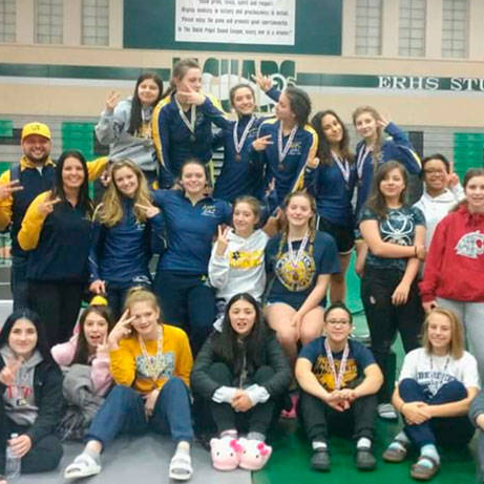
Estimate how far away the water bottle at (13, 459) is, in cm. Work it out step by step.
Edge pixels: (10, 439), (9, 479)
Real size ≈ 19.8 cm
Apparent size = √((10 − 9)² + (479 − 439)²) = 40 px
Focal length ≈ 730 px
Depth = focal length × real size / apparent size = 730 × 19.8 / 40 = 361.4 cm
